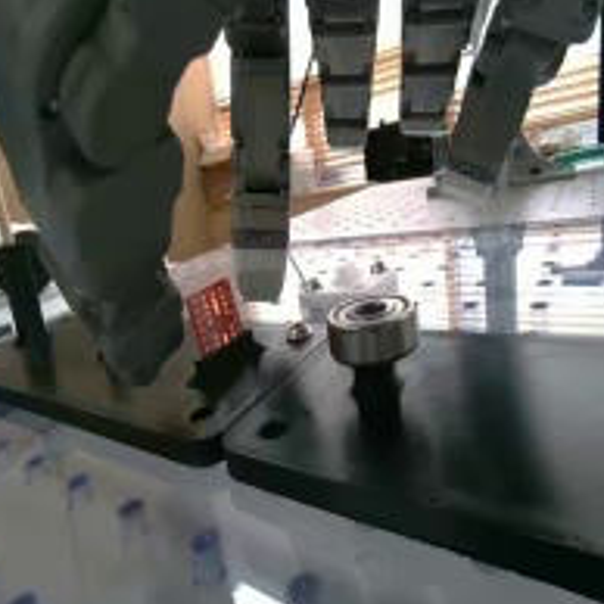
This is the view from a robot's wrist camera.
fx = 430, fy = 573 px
Question: Which is closest to the camera between the blk plates at pixel <487, 437> and the short blk post at pixel <375, 390>? Answer in JSON.
Answer: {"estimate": "blk plates"}

Question: Which one is farther, camera-wise: the small red board at pixel <216, 316> or the surface at <602, 244>? Answer in JSON.
Answer: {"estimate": "surface at <602, 244>"}

Question: Quick one: depth of the surface at <235, 384>, in mm? Answer in JSON.
Answer: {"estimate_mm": 136}

